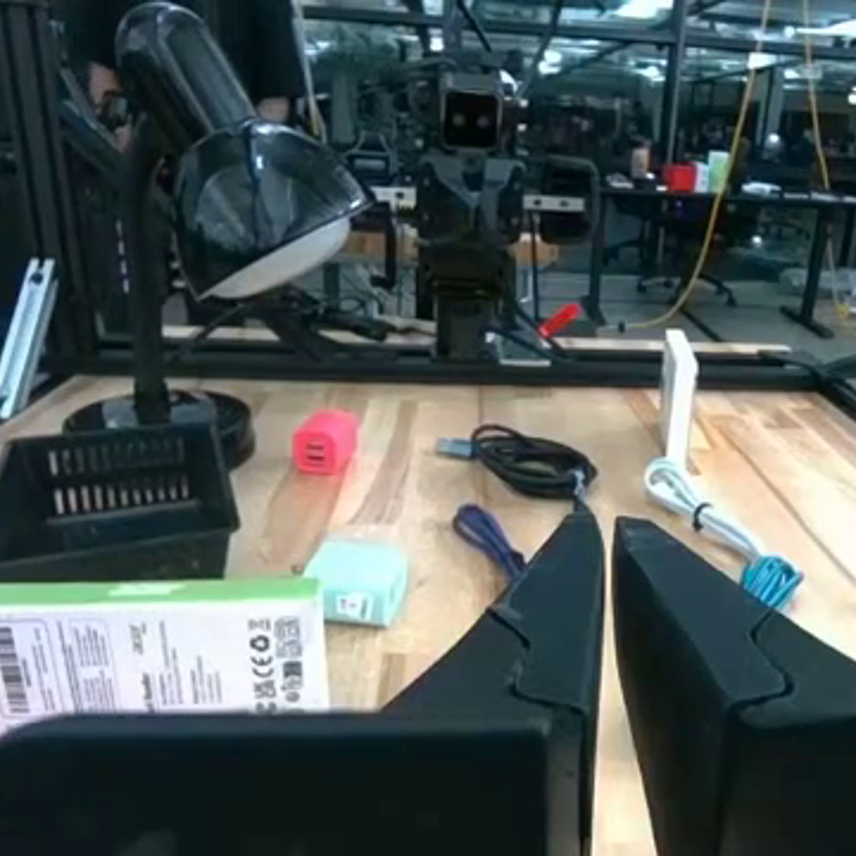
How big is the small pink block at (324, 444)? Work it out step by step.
Real size ≈ 4.3 cm
Opposite edges: (324, 412), (324, 474)
Size in the image = 474 - 412 = 62 px
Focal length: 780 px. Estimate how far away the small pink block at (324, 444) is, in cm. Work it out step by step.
Distance from the camera = focal length × real size / size in the image = 780 × 4.3 / 62 = 54.1 cm
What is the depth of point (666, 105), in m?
4.241
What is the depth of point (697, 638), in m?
0.069
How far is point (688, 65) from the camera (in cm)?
426.3
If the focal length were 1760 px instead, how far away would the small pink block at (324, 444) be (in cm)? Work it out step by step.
Distance from the camera = focal length × real size / size in the image = 1760 × 4.3 / 62 = 122.1 cm
